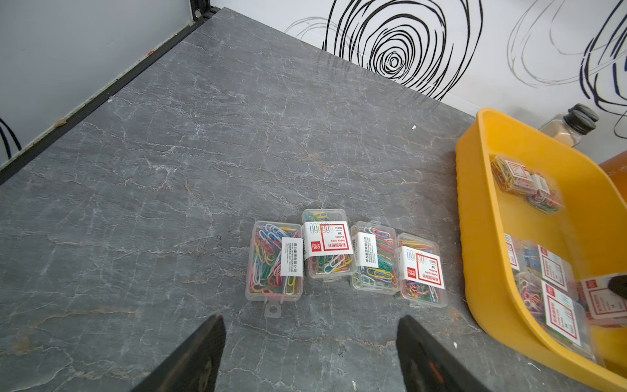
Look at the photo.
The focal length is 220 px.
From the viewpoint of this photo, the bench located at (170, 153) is 26.1 centimetres away.
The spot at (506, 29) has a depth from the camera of 42.0 centimetres.
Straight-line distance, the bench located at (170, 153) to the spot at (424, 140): 40.9 centimetres.
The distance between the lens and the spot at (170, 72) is 32.5 centimetres.
